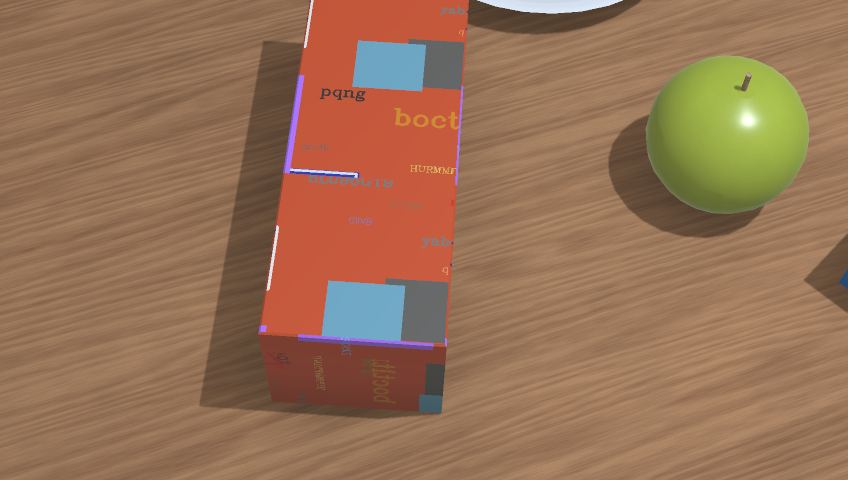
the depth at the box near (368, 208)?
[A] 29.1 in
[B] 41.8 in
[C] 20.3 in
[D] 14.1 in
C
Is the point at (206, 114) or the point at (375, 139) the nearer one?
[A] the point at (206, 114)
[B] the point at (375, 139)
B
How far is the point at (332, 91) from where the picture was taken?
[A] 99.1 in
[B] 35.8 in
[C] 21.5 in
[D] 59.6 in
C
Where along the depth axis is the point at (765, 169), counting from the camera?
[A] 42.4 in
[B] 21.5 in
B
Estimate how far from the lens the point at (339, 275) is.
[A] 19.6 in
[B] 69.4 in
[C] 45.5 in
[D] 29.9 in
A
